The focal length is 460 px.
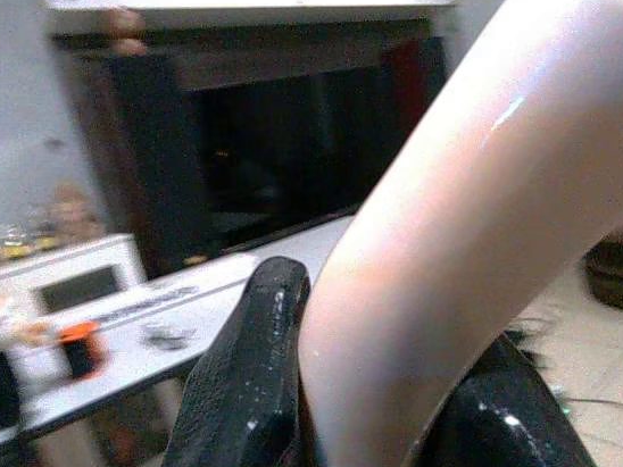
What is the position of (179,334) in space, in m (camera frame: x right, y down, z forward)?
(-0.251, 0.192, 0.870)

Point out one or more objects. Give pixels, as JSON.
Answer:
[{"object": "long pink dustpan handle", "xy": [457, 252]}]

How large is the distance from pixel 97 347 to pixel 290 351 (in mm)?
880

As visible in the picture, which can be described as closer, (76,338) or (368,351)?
(368,351)

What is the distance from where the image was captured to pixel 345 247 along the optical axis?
6.5cm

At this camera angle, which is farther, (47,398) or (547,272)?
(47,398)

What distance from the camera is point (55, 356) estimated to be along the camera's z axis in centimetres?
86.1

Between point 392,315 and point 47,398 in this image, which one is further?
point 47,398

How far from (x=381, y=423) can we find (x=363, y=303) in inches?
0.63

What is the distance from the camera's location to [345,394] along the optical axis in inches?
2.40

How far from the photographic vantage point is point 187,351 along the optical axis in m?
0.798

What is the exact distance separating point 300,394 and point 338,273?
1.8 centimetres

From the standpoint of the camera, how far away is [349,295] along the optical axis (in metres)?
0.062

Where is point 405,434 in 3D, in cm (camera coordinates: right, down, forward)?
(1.2, 2.7, 6.1)

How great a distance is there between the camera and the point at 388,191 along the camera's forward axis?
0.202ft

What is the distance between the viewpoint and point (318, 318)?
0.213ft

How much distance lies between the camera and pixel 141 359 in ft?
2.650
